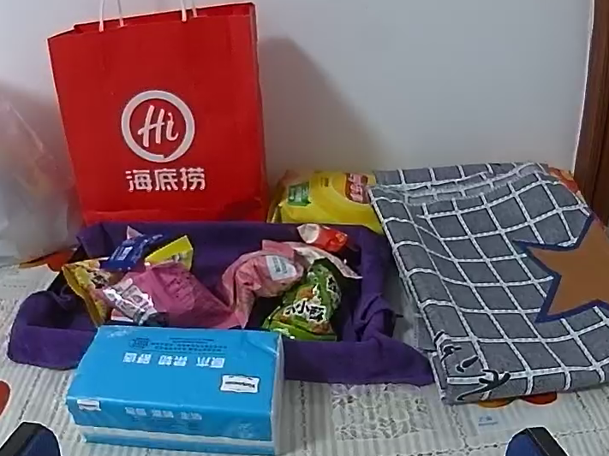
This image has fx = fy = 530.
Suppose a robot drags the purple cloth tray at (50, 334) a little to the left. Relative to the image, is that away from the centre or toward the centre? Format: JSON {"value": "away from the centre"}
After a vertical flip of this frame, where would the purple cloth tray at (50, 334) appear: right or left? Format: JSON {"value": "left"}
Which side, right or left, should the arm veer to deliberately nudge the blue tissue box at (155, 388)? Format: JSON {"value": "left"}
